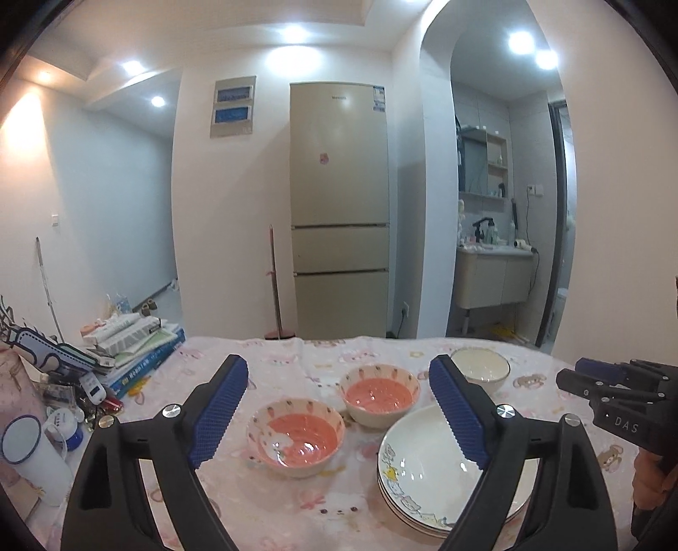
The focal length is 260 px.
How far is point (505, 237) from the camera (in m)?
2.015
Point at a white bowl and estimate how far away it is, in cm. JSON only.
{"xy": [486, 368], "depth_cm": 42.0}
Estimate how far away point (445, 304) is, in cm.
162.7
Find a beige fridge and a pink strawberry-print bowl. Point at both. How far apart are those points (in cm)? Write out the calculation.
Beige fridge: at (337, 121), depth ≈ 116.1 cm
Pink strawberry-print bowl: at (377, 395), depth ≈ 40.6 cm
Offset in the image plane ≈ 104.0 cm
Depth offset = 116.1 − 40.6 = 75.5 cm
Total distance = √(offset in the image plane² + depth offset²) = √(104.0² + 75.5²) = 128.5 cm
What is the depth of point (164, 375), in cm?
43.1
